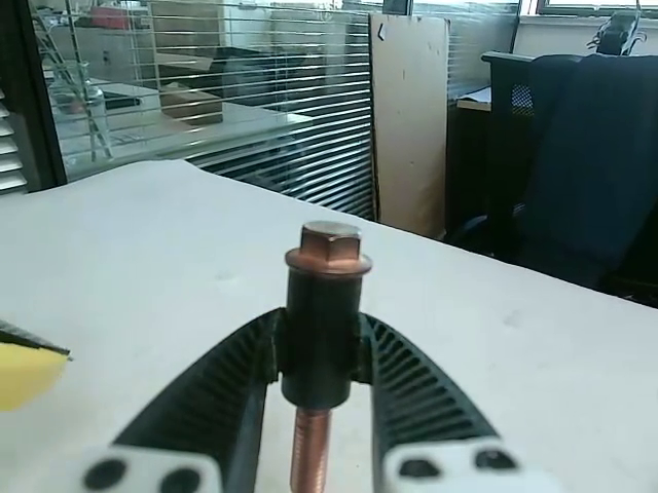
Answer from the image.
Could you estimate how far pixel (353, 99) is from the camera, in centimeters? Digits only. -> 127.9
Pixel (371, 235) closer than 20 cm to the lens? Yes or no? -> no
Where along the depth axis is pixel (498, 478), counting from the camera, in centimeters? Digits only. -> 7.2
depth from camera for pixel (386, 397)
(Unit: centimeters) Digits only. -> 9.6
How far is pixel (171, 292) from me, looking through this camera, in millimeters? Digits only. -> 403
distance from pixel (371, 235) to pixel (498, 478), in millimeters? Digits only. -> 450
